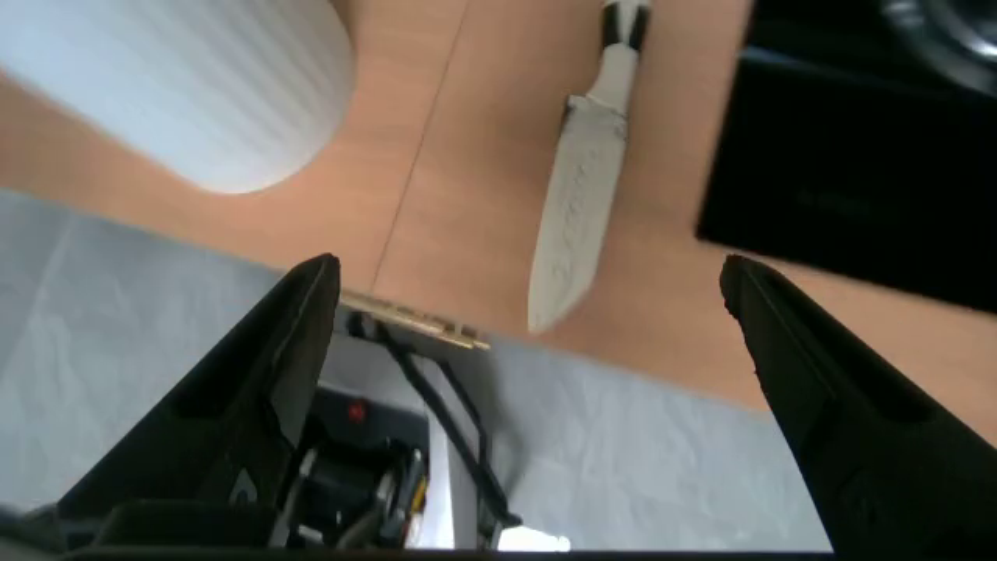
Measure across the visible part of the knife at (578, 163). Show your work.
Real size ≈ 4.4 cm
Opposite edges: (556, 158), (619, 172)
Size in the image = √((619 − 556)² + (172 − 158)²) = 65 px
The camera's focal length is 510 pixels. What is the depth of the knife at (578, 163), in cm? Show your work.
Distance = focal length × real size ÷ size in the image = 510 × 4.4 ÷ 65 = 34.5 cm
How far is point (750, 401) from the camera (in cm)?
32.9
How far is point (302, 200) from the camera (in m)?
0.367
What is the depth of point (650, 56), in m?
0.363
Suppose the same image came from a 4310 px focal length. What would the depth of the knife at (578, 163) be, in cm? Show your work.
Distance = focal length × real size ÷ size in the image = 4310 × 4.4 ÷ 65 = 291.8 cm
